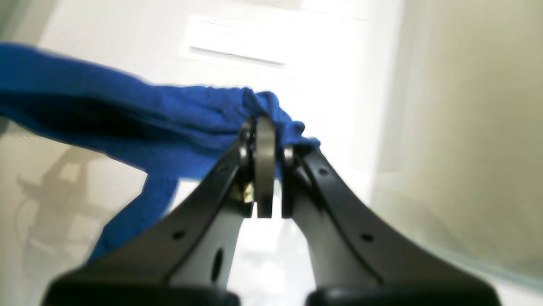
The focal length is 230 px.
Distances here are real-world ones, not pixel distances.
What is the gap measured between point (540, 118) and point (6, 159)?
3.553ft

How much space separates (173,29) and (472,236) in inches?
28.60

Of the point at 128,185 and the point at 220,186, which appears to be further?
the point at 128,185

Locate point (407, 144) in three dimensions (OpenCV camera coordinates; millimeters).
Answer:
(268, -17, 459)

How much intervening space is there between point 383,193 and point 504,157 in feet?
0.84

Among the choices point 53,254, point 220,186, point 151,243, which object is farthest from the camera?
point 53,254

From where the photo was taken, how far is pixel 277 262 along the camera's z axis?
432 millimetres

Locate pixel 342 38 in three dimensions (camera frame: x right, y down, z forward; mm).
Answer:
(149, -243, 490)

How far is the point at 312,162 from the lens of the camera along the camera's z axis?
8.7cm

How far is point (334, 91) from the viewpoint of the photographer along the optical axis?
0.47m

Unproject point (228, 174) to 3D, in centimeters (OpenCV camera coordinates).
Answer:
(-1.5, 0.8, 8.2)

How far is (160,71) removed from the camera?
481mm

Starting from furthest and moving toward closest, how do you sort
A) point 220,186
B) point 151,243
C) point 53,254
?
point 53,254 > point 220,186 > point 151,243

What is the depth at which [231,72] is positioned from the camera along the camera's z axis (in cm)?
48.0

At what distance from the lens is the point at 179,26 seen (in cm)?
49.5

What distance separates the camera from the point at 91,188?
0.45m

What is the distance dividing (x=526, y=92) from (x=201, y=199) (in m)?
0.69

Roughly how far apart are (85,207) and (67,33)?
37.5cm

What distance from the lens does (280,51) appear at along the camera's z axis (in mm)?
486

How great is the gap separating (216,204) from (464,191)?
54.5 cm

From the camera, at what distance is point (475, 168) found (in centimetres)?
45.1

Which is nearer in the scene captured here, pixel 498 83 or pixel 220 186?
pixel 220 186

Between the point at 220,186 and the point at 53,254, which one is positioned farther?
the point at 53,254
